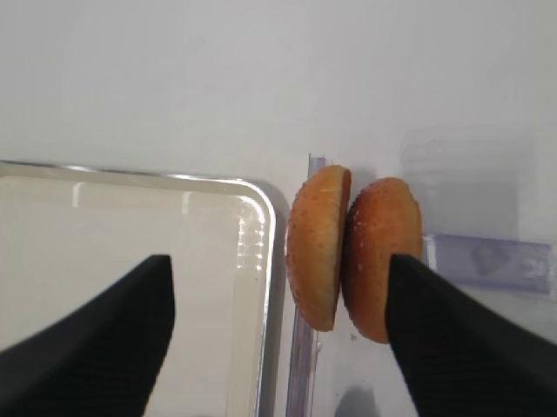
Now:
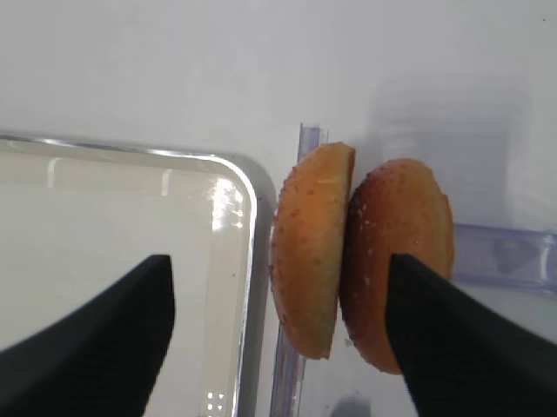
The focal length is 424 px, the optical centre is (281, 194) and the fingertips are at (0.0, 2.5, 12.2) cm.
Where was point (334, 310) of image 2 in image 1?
[335, 289]
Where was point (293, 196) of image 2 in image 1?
[303, 202]
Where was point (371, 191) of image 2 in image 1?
[362, 201]
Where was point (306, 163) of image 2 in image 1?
[312, 179]
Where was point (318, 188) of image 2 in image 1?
[320, 195]
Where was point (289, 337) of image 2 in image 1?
[300, 310]
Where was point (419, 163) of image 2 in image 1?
[399, 180]
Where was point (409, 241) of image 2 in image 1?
[389, 233]
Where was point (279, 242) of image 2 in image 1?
[292, 235]
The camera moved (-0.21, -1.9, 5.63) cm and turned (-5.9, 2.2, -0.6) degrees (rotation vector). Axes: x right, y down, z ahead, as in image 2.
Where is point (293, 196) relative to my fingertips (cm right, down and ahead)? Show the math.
In image 1: (303, 202)
Lens distortion: small
With the camera's turn undone = (303, 202) rotated by (5.9, -2.2, 0.6) degrees = (287, 158)
Shift in y = 158 − 196 = -38 px
Pixels from centre = 158 − 194 = -36 px
Depth = (focal length × move down − pixels from centre × move ahead) ÷ shift = (424 × (-1.9) − (-36) × 5.63) ÷ (-38) = (-805.6 − (-202.68)) ÷ (-38) = -602.92 ÷ (-38) = 15.9 cm
Right of the camera = (x − centre x) × depth ÷ focal length = (293 − 281) × 15.9 ÷ 424 = 0.5 cm
Down from the camera = (y − centre y) × depth ÷ focal length = (196 − 194) × 15.9 ÷ 424 = 0.1 cm
From the fingertips = (right, down, depth) − fingertips = (0.5, 0.1, 15.9) − (0.0, 2.5, 12.2) = (0.5, -2.4, 3.7) cm
Between the fingers? no
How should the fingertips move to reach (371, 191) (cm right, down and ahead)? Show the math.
In image 1: (362, 201)
Lens distortion: small
With the camera's turn undone = (362, 201) rotated by (5.9, -2.2, 0.6) degrees = (346, 158)
Shift in y = 158 − 191 = -33 px
Pixels from centre = 158 − 194 = -36 px
Depth = (focal length × move down − pixels from centre × move ahead) ÷ shift = (424 × (-1.9) − (-36) × 5.63) ÷ (-33) = (-805.6 − (-202.68)) ÷ (-33) = -602.92 ÷ (-33) = 18.3 cm
Right of the camera = (x − centre x) × depth ÷ focal length = (371 − 281) × 18.3 ÷ 424 = 3.9 cm
Down from the camera = (y − centre y) × depth ÷ focal length = (191 − 194) × 18.3 ÷ 424 = -0.1 cm
From the fingertips = (right, down, depth) − fingertips = (3.9, -0.1, 18.3) − (0.0, 2.5, 12.2) = (3.9, -2.6, 6.1) cm
Between the fingers? no
